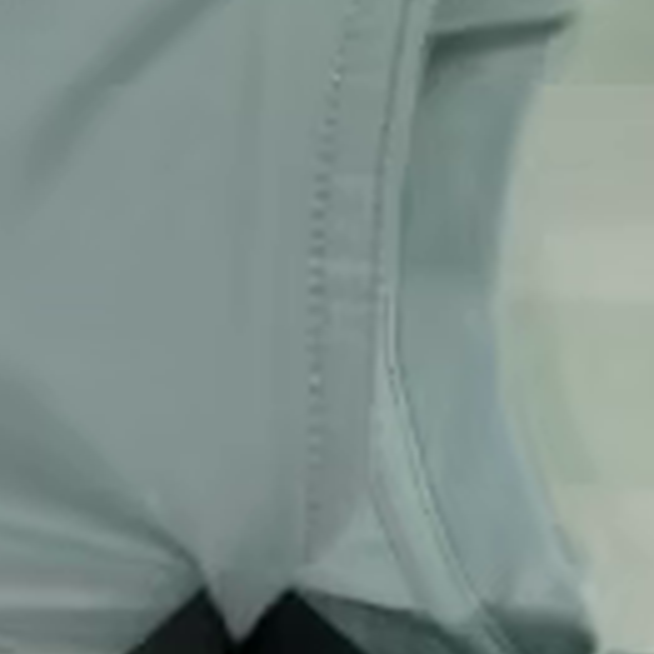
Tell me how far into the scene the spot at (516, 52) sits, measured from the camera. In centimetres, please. 21.8
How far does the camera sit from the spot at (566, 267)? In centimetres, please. 23.2
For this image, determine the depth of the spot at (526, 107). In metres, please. 0.221
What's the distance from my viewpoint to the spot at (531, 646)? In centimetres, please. 25.7
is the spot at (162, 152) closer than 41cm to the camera Yes
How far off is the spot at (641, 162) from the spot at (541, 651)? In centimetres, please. 11.0
